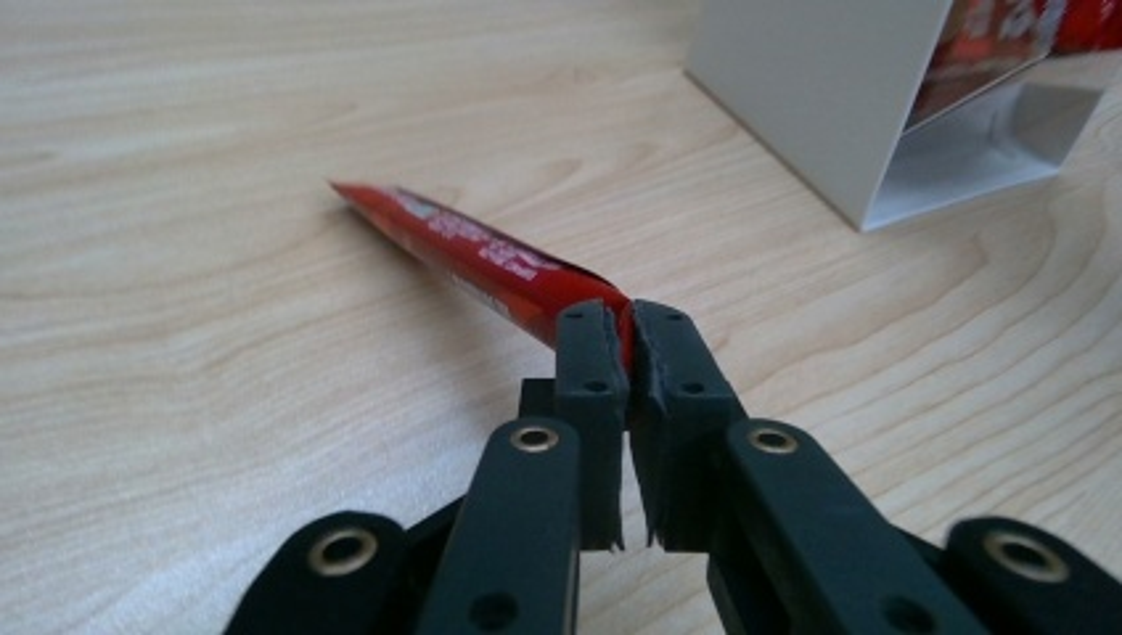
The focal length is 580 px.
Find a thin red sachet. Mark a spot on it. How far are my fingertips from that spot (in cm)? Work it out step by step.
Where the fingertips would meet: pixel (610, 356), depth ~ 11.4 cm
Thin red sachet: pixel (517, 279), depth ~ 12.5 cm
Ahead = object depth - fingertip depth = 12.5 - 11.4 = 1.1 cm
Right of the fingertips ~ -1.9 cm
Down from the fingertips ~ -1.6 cm
Straight-line distance = sqrt(ahead**2 + right**2 + down**2) = sqrt(1.1**2 + (-1.9)**2 + (-1.6)**2) = 2.7 cm
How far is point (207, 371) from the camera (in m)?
0.15
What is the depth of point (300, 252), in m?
0.18
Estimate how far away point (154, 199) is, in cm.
18.1
